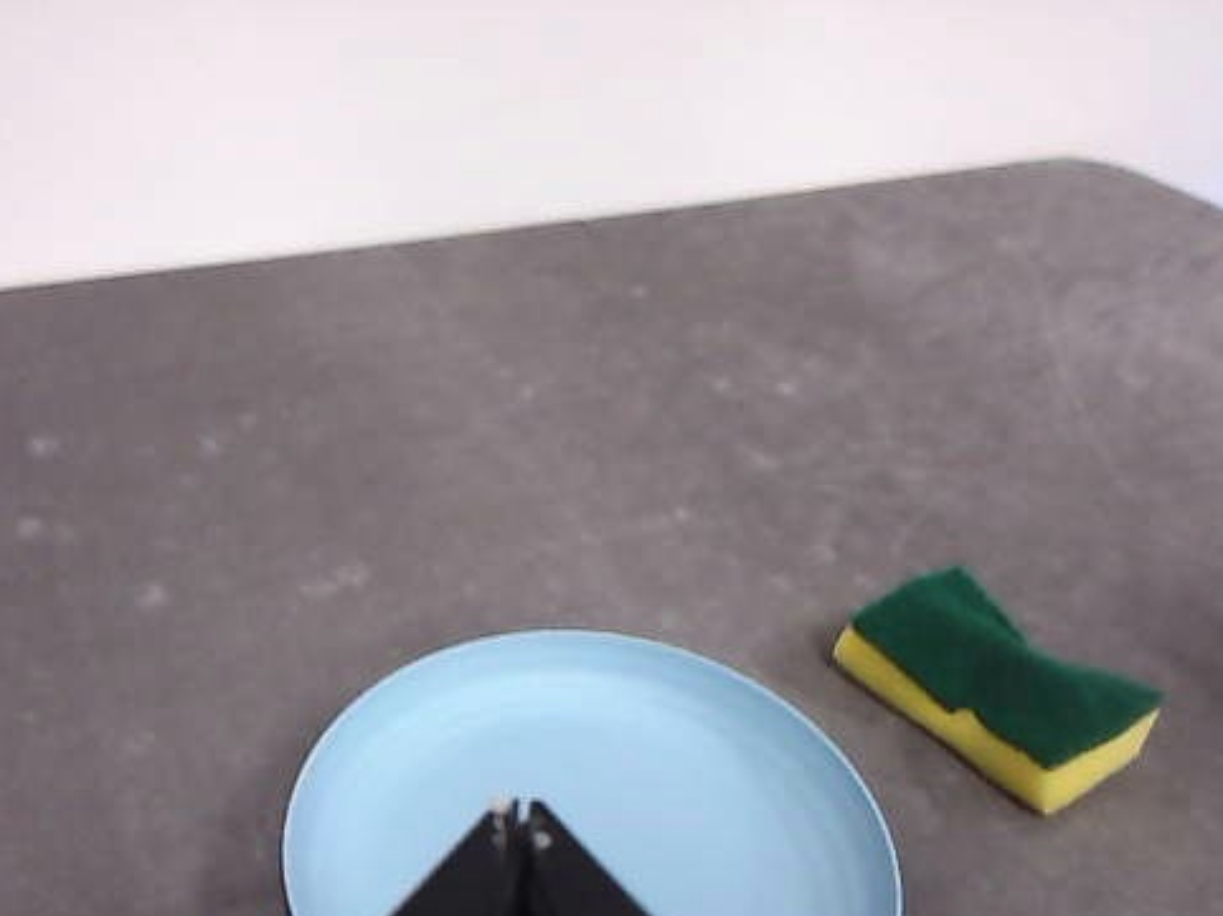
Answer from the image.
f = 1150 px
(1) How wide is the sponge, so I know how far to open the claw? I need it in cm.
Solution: 5.0
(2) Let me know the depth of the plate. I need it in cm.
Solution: 42.5
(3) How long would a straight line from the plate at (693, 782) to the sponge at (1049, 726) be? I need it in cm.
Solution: 13.1
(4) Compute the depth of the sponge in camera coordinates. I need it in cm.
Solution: 42.3
